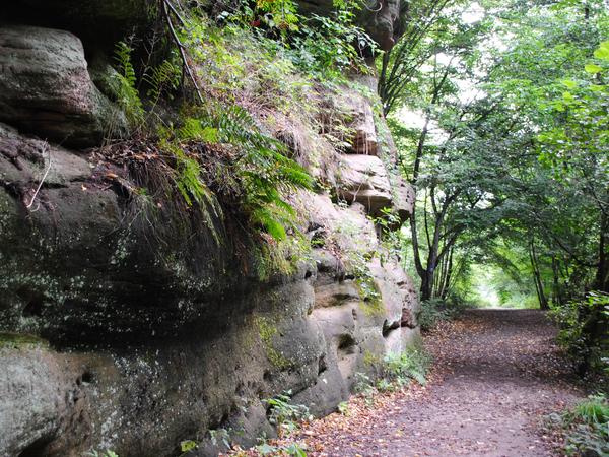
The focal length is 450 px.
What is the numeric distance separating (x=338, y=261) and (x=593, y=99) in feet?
16.4

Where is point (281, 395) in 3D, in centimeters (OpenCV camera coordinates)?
(-29, 213, 575)

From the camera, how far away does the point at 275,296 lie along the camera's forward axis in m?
6.12

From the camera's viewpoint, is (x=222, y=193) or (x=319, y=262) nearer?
(x=222, y=193)

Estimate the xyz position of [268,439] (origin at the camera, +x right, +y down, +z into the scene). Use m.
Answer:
(-0.41, 2.42, 5.18)

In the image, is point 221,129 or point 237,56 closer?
point 221,129

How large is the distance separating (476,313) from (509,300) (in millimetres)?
17795

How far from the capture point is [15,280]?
10.2 ft

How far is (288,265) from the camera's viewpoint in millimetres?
6289

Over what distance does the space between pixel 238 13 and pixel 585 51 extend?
10.2 m

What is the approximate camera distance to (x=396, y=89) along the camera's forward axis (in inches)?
793

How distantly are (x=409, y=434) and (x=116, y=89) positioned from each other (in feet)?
19.2

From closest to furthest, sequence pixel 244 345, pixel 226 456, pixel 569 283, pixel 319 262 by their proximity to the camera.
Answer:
pixel 226 456, pixel 244 345, pixel 319 262, pixel 569 283

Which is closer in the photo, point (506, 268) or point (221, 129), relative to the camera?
point (221, 129)

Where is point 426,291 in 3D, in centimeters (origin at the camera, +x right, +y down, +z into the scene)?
(535, 278, 1970)

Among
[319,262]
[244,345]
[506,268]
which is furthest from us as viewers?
[506,268]

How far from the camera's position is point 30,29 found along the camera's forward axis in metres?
3.90

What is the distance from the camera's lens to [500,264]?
69.8ft

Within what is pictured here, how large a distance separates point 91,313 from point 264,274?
6.79 feet

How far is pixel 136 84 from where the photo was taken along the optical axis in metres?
5.20

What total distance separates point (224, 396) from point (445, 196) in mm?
17067

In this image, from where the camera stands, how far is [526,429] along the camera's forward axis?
699 centimetres

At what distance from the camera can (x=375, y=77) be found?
47.2 feet
